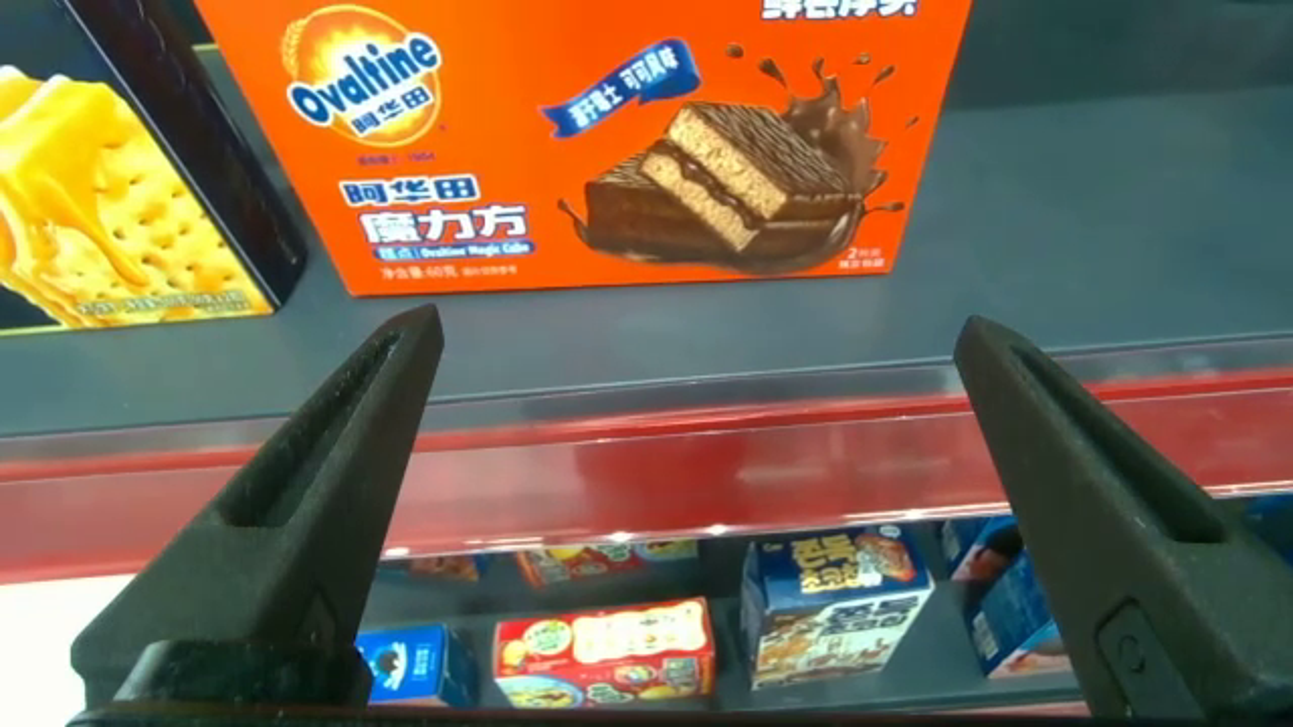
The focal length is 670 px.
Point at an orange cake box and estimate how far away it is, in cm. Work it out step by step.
Location: (576, 142)
Edges: (273, 147), (928, 147)
Size in the image = 928 - 273 = 655 px
Actual size ≈ 16.5 cm
Distance = focal length × actual size / size in the image = 670 × 16.5 / 655 = 16.9 cm
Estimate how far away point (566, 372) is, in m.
0.182
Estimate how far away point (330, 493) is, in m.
0.083
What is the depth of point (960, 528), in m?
0.484
